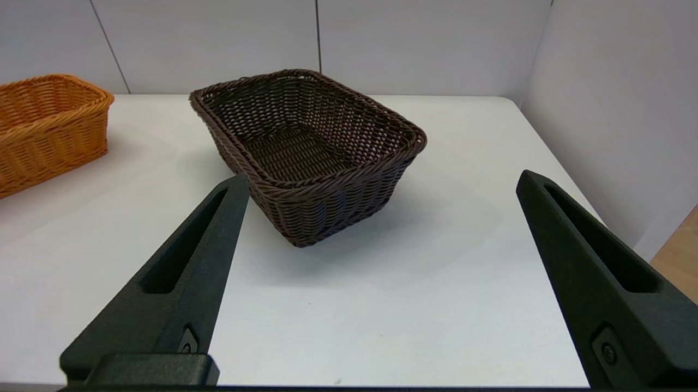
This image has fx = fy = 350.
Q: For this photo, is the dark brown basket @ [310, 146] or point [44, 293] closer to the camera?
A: point [44, 293]
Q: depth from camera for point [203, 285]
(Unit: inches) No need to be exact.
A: 3 inches
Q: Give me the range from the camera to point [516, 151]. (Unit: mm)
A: 503 millimeters
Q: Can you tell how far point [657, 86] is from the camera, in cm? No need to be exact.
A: 34 centimeters
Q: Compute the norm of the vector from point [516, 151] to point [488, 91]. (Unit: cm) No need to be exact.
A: 19 centimeters
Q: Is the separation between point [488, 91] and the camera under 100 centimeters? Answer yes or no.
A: yes
